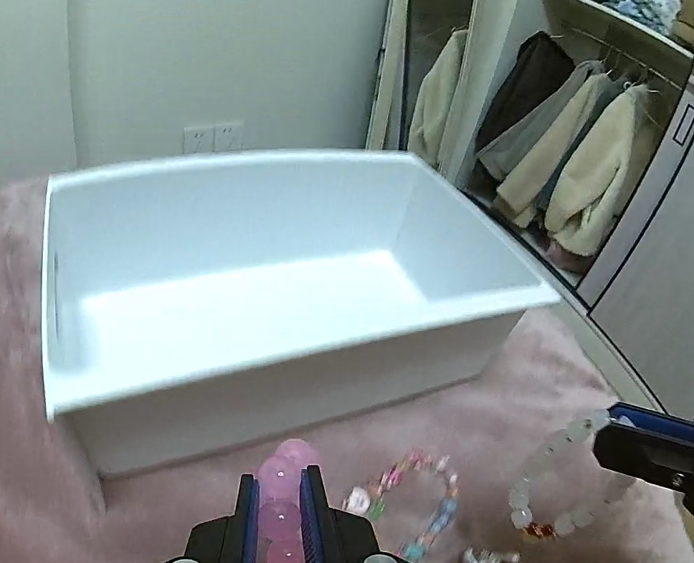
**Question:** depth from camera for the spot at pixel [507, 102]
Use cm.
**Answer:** Somewhere near 155.1 centimeters.

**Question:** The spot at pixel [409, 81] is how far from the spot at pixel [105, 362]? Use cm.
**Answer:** Best guess: 205.0 centimeters.

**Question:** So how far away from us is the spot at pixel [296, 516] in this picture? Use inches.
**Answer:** It's roughly 4.2 inches from the lens.

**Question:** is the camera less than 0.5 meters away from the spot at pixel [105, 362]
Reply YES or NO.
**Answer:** YES.

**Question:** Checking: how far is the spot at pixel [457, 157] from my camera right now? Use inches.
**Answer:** Close to 67.5 inches.

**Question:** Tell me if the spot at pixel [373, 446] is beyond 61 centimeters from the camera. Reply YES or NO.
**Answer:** NO.

